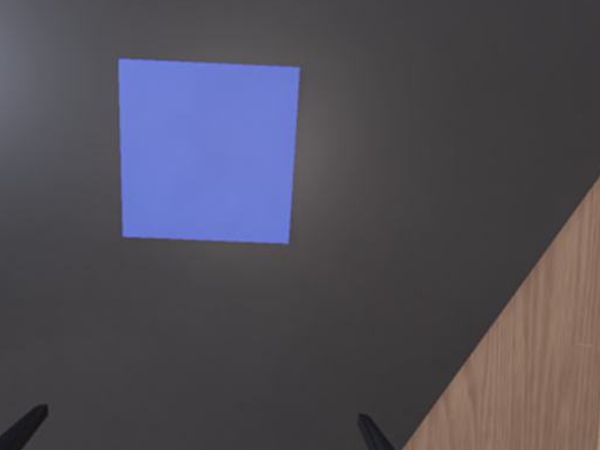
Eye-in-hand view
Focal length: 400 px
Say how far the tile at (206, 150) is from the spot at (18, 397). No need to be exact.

17 centimetres

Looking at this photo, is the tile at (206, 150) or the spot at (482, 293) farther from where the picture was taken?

The spot at (482, 293)

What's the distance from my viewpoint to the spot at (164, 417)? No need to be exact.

21 centimetres

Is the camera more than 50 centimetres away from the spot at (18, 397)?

Nope

